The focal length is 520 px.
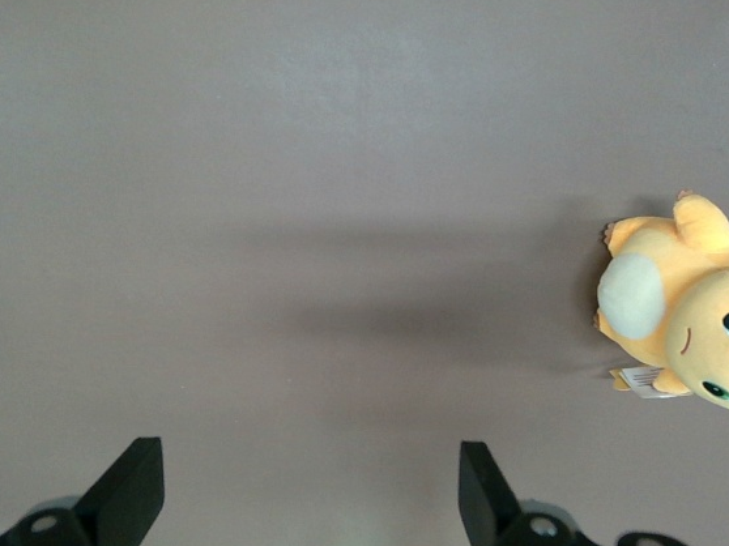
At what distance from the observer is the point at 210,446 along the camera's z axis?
64.3 centimetres

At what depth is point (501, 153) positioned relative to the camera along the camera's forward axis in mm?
538

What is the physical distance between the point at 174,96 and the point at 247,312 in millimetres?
244

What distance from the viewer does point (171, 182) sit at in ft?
1.799

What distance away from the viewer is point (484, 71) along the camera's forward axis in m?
0.515

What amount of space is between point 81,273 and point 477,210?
1.457ft

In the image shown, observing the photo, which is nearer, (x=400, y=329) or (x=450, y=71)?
(x=450, y=71)

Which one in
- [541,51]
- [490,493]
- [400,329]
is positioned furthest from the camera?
[400,329]

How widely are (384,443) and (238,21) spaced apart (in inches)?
19.68

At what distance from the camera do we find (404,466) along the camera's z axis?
65.2 cm

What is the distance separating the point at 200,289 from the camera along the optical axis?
1.917ft

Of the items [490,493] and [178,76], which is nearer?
[490,493]

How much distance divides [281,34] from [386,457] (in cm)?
49.7

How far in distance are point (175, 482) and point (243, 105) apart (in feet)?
1.648

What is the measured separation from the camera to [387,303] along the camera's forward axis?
1.939 feet

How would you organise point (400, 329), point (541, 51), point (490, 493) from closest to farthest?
point (490, 493) < point (541, 51) < point (400, 329)

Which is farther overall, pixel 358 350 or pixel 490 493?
pixel 358 350

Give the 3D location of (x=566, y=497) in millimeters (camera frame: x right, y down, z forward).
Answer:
(268, 298, 705)

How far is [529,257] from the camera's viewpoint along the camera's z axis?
1.878ft

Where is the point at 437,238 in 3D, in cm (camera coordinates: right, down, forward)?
(7.9, -3.8, 56.7)

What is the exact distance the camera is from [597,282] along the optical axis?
22.76 inches

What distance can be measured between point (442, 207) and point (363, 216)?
0.277 ft

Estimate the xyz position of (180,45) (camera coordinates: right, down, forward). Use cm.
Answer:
(-18.3, -22.7, 51.1)
